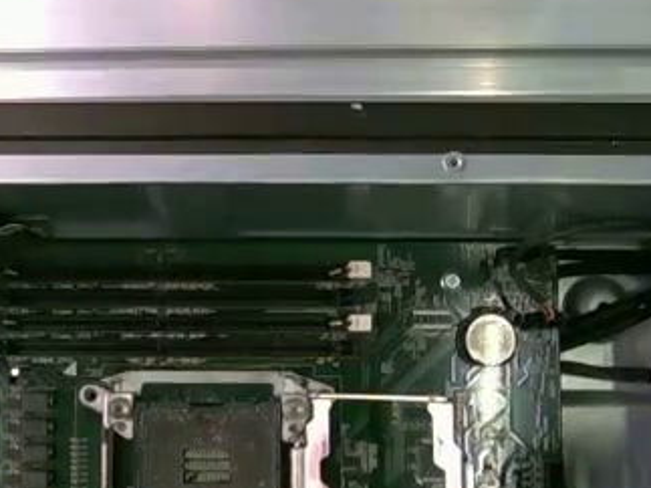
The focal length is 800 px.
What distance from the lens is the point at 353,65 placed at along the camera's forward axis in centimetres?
36.7

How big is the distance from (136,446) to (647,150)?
0.212 metres

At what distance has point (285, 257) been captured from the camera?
0.328 metres

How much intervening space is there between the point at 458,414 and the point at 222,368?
0.317 feet

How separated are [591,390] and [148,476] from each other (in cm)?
19.0

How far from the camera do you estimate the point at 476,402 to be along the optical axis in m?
0.332

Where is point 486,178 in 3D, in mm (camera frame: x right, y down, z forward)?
(35, -14, 187)

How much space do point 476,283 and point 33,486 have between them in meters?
0.196

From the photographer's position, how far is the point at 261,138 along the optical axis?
0.181 meters

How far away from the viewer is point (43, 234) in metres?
0.318

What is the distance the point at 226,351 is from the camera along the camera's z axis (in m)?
0.319

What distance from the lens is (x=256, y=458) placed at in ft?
1.025

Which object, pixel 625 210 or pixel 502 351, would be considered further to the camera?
pixel 502 351

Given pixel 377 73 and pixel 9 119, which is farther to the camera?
pixel 377 73

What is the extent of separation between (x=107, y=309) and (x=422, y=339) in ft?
0.421

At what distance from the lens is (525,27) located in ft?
1.245

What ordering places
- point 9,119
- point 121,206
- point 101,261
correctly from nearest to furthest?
point 9,119
point 121,206
point 101,261

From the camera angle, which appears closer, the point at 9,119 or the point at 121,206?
the point at 9,119

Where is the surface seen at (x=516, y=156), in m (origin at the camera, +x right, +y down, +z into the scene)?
(0.042, -0.019, 0.188)

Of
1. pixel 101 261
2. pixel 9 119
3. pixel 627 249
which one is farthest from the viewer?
pixel 627 249

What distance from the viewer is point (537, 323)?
0.338m

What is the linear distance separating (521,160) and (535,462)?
184 mm

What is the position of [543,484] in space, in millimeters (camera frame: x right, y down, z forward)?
(87, 97, 331)
